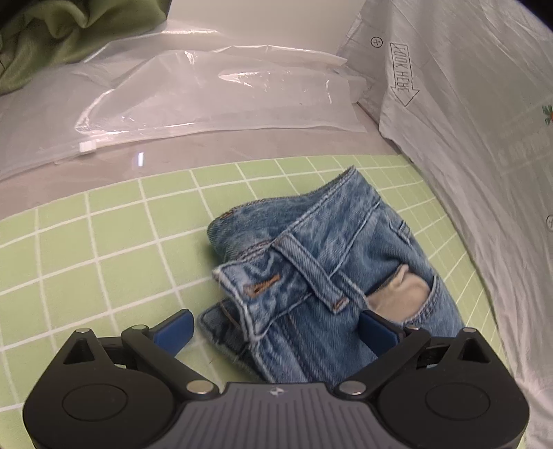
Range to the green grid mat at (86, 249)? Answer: 14.5 cm
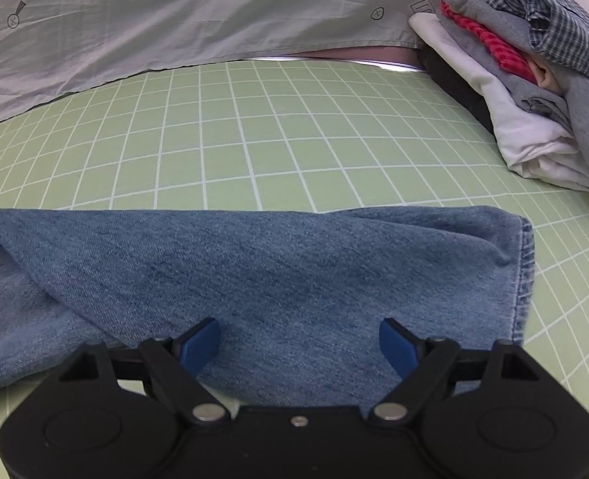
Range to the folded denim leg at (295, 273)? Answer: 16.5 cm
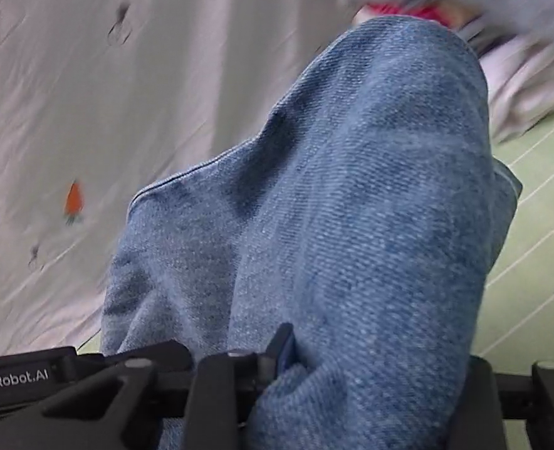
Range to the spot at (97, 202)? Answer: 69.7 cm
